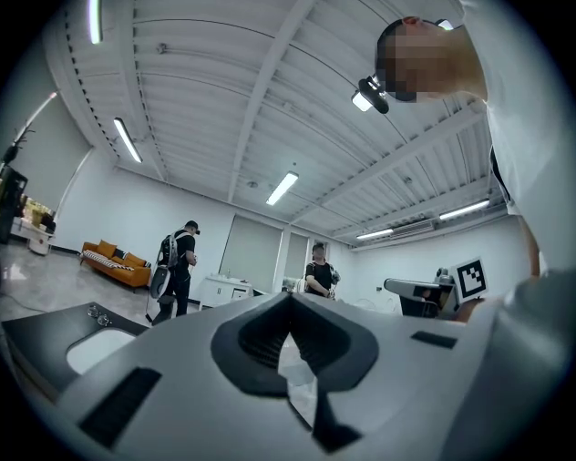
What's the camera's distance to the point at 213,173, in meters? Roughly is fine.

2.68

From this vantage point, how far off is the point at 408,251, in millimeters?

3313

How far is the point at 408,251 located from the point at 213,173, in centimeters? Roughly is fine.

562

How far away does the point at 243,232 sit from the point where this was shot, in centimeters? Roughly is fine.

378

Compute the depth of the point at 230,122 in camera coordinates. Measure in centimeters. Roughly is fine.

155

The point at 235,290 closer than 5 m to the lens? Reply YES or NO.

YES.

